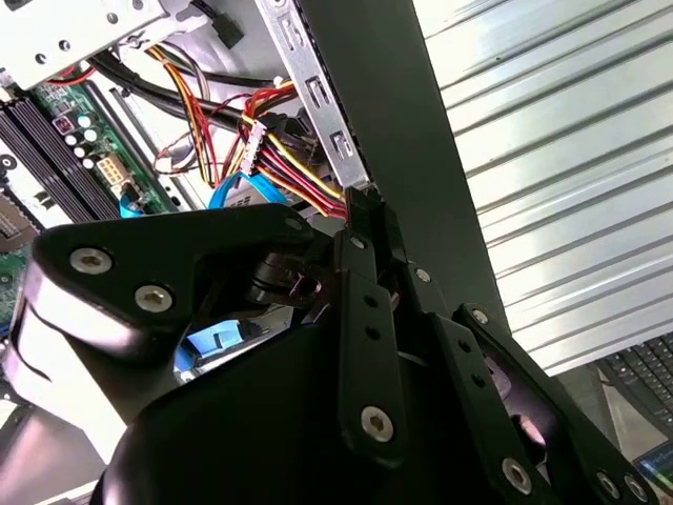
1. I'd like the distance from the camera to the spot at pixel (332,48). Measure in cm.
around 14 cm
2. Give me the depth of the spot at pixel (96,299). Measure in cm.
around 7 cm
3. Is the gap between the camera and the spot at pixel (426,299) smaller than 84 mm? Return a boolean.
false
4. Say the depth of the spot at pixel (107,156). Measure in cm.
around 30 cm
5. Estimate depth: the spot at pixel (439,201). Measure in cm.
around 18 cm
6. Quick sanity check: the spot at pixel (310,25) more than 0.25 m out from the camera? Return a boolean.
false
